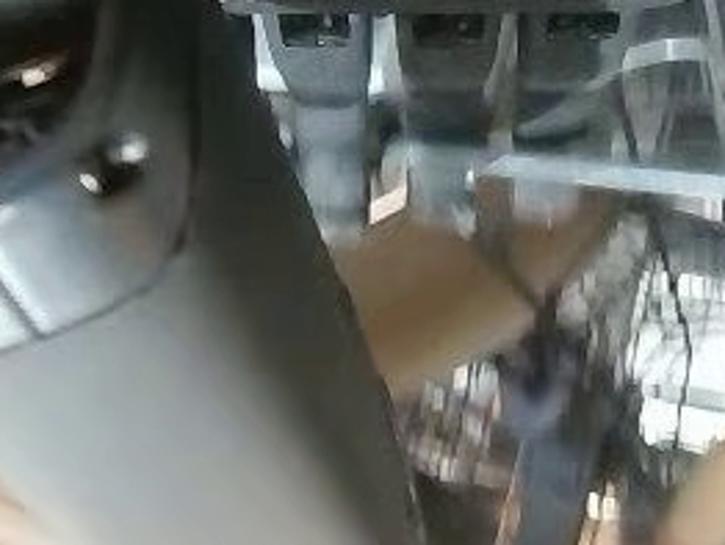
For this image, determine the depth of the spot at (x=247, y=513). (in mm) 71 mm
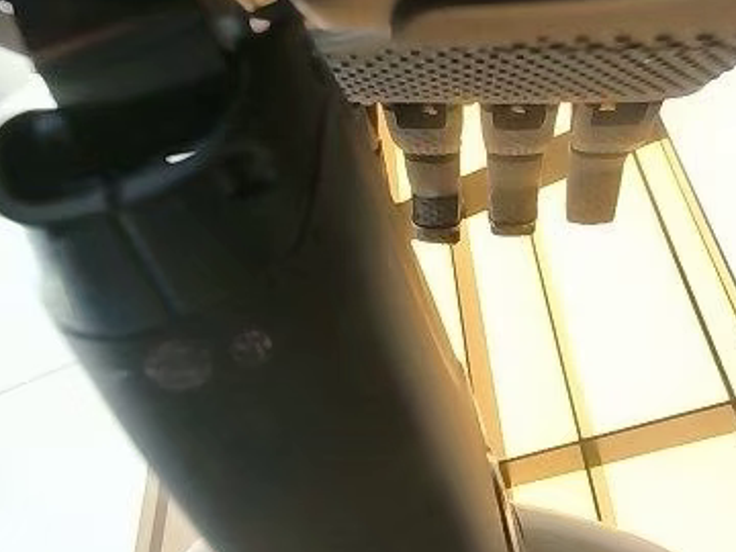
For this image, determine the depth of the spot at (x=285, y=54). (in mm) 54 mm
